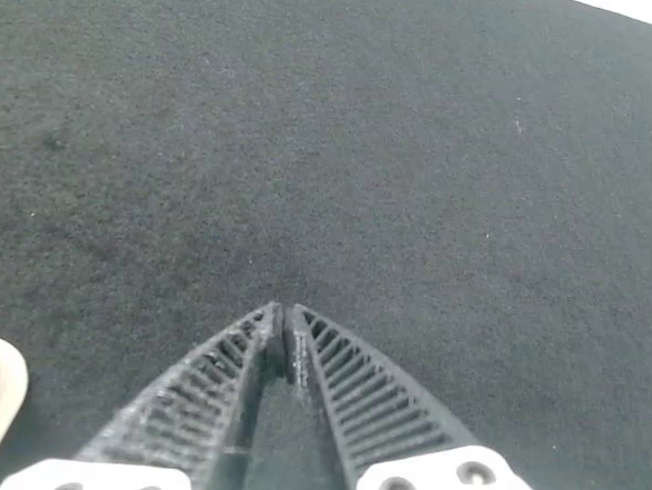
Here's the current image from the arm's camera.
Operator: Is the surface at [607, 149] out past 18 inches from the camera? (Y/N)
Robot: N.
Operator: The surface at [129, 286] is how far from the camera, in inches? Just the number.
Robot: 8.2
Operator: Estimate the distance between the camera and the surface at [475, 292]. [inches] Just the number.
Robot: 9.6
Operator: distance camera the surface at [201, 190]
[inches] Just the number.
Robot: 9.4
